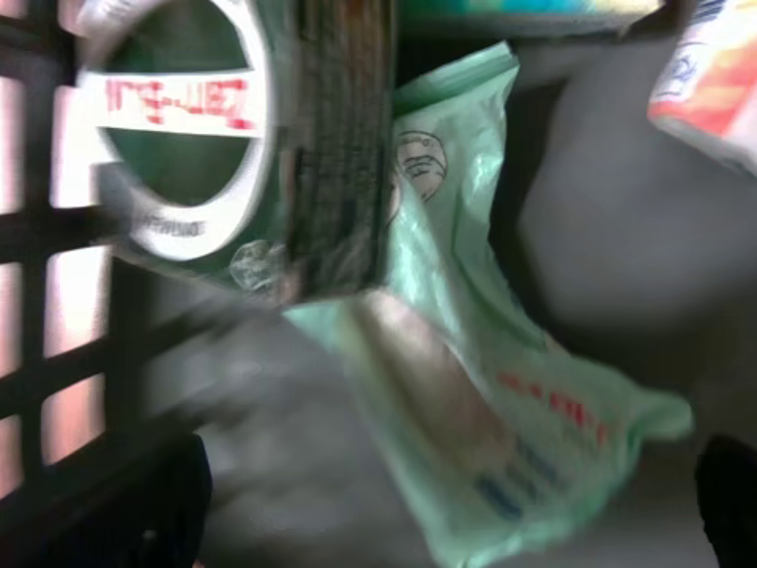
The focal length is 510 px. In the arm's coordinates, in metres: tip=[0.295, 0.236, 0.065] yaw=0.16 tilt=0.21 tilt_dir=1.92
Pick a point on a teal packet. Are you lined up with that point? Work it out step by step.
Teal packet: pixel (513, 425)
Spot straight below the gripper: (446, 432)
Offset right in the picture ≈ 0.013 m
Offset up in the picture ≈ 0.002 m
Picture right, in the arm's axes = (cos(yaw), sin(yaw)) = (cos(0.16), sin(0.16)) = (0.987, 0.159)
Picture up, in the arm's axes = (-sin(yaw), cos(yaw)) = (-0.159, 0.987)
Move = offset right * picture right + offset up * picture up = 0.013 * (0.987, 0.159) + 0.002 * (-0.159, 0.987) = (0.013, 0.004) m
Target = tip + move = (0.295, 0.236) + (0.013, 0.004) = (0.308, 0.240) m
Length of the move = sqrt(0.013^2 + 0.004^2) = 0.014 m
Lined up (within 0.02 m)? 0.014 < 0.02, so yes
